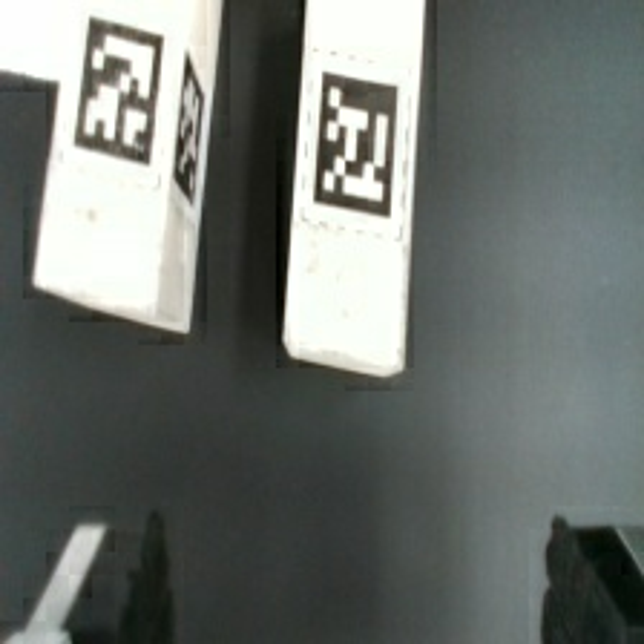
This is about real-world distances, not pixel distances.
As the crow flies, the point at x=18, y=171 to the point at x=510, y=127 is 0.156 m.
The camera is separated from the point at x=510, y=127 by 0.147 m.
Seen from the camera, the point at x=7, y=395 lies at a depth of 0.138 m.
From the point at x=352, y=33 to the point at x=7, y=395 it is 0.119 m.
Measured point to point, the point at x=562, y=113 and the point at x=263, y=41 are 0.098 m apart.
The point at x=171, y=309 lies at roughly 0.122 m from the camera.
